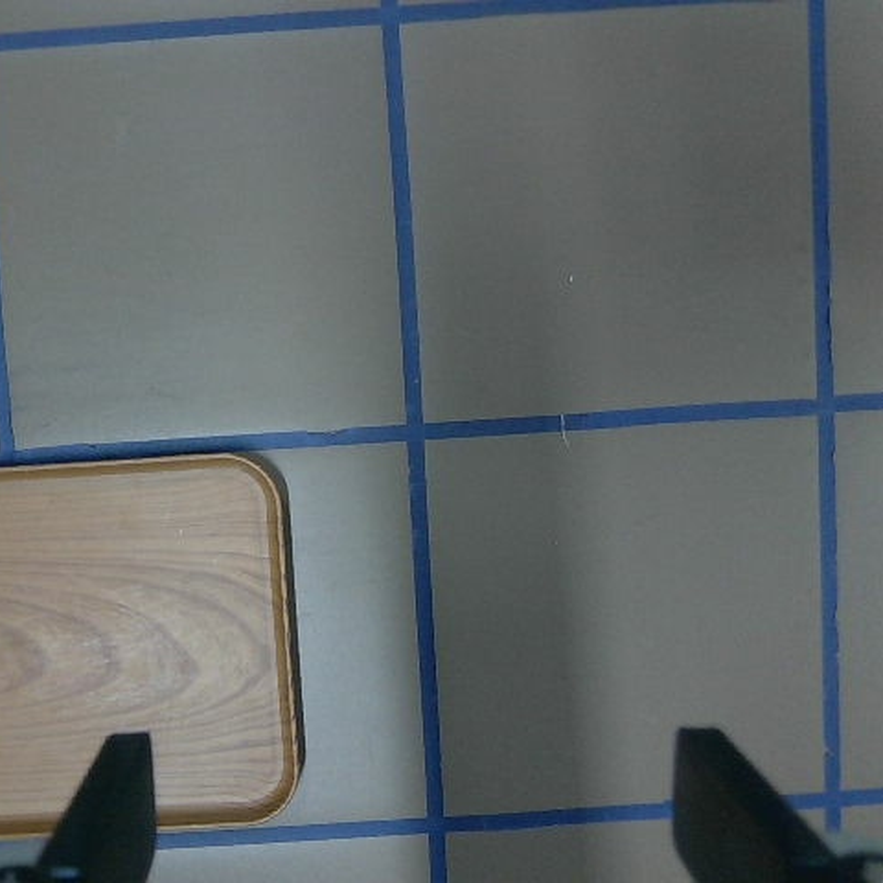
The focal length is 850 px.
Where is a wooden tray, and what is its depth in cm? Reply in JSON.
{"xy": [26, 644], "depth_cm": 51.2}
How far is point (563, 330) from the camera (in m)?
0.501
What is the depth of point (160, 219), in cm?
49.8
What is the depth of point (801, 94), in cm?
49.1
